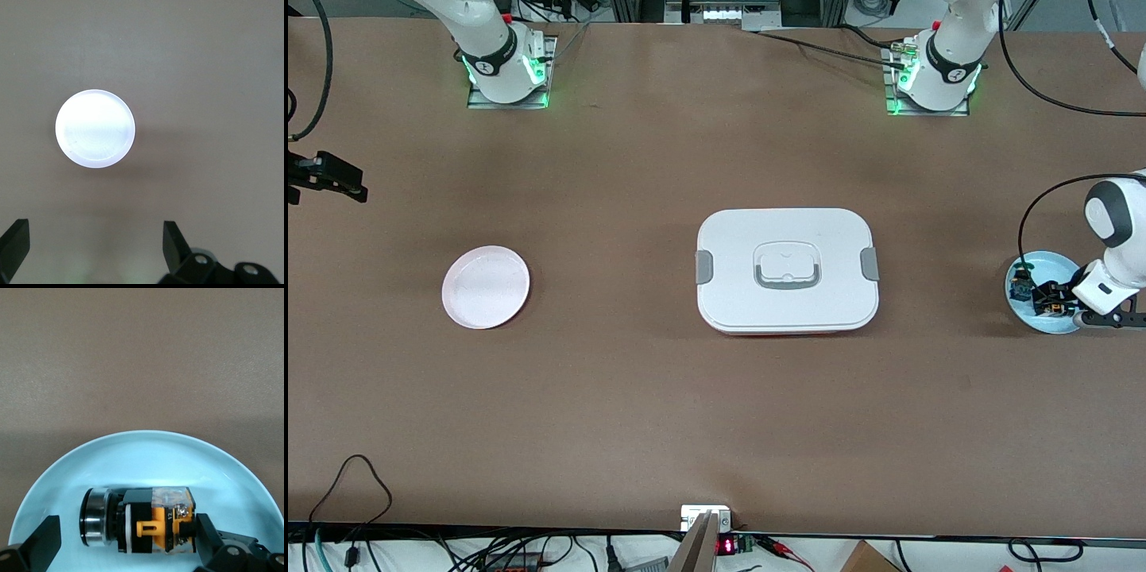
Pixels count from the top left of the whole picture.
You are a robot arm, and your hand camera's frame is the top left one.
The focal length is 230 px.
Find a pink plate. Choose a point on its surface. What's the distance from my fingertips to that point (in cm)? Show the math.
Where the fingertips would meet: pixel (98, 226), depth ~ 16.4 cm
Pink plate: pixel (95, 128), depth ~ 54.7 cm
Ahead = object depth - fingertip depth = 54.7 - 16.4 = 38.3 cm
Right of the fingertips ~ -3.3 cm
Down from the fingertips ~ -9.4 cm
Total distance = sqrt(ahead**2 + right**2 + down**2) = sqrt(38.3**2 + (-3.3)**2 + (-9.4)**2) = 39.6 cm
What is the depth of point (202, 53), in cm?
50.8
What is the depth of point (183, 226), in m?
0.606
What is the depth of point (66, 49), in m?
0.511
